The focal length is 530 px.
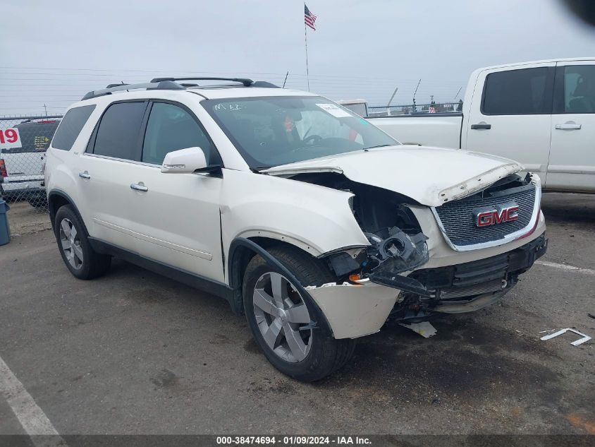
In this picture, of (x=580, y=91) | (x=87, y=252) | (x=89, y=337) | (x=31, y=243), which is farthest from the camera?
(x=31, y=243)

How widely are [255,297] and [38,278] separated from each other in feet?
11.6

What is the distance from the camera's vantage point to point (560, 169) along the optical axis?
628cm

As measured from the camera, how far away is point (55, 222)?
572cm

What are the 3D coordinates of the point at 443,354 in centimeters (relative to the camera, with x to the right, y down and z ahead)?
(96, 86, 351)

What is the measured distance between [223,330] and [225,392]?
93 centimetres

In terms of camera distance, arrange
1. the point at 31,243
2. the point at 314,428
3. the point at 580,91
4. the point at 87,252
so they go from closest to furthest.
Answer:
the point at 314,428 < the point at 87,252 < the point at 580,91 < the point at 31,243

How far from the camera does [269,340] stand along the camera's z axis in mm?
3392

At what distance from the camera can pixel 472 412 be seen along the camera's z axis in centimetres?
286

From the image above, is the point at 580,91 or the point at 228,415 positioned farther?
the point at 580,91

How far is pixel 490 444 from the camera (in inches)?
102

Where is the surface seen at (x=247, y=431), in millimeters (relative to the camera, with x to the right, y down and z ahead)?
(-266, 1110, 2842)

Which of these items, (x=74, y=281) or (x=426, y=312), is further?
(x=74, y=281)

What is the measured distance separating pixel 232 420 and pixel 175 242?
1.49 metres

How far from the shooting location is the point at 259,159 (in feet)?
11.7

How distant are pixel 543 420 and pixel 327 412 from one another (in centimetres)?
113

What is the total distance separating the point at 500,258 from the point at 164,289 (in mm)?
3239

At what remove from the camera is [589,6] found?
422cm

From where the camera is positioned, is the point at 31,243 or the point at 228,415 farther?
the point at 31,243

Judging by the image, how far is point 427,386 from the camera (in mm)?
3141

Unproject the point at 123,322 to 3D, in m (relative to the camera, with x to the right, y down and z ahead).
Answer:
(-1.45, 0.82, 4.42)

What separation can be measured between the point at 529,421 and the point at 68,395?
2708 millimetres

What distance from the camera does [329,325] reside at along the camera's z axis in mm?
2887
